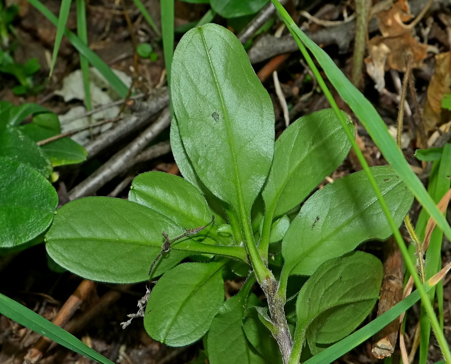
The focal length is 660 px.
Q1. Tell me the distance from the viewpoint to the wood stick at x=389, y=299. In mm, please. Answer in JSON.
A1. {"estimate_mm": 219}

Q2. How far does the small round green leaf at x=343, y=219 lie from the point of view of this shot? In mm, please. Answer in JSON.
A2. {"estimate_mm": 200}

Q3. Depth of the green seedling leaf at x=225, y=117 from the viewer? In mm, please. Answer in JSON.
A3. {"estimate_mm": 201}

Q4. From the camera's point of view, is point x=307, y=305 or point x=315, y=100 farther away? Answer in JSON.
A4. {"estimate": "point x=315, y=100"}

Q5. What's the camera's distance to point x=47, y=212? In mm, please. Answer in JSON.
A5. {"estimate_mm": 202}

